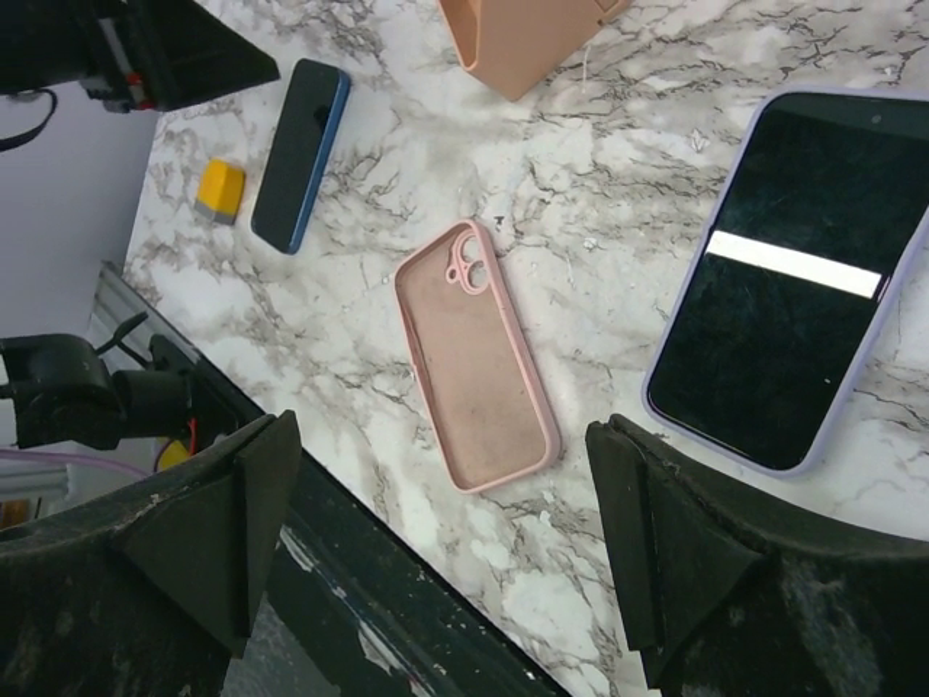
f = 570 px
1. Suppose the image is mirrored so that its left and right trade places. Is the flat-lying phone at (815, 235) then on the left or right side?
left
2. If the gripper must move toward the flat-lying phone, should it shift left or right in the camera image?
right
